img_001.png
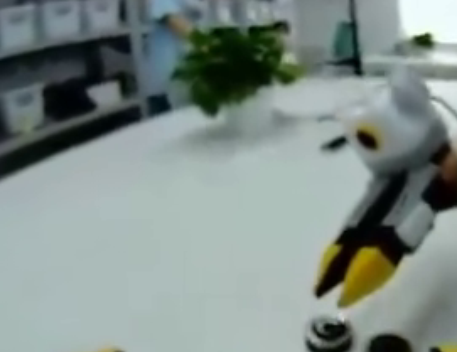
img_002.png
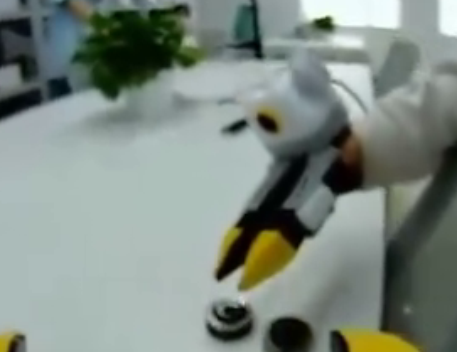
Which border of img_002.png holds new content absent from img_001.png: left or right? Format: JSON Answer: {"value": "right"}
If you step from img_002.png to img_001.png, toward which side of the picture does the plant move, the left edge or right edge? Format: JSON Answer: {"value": "right edge"}
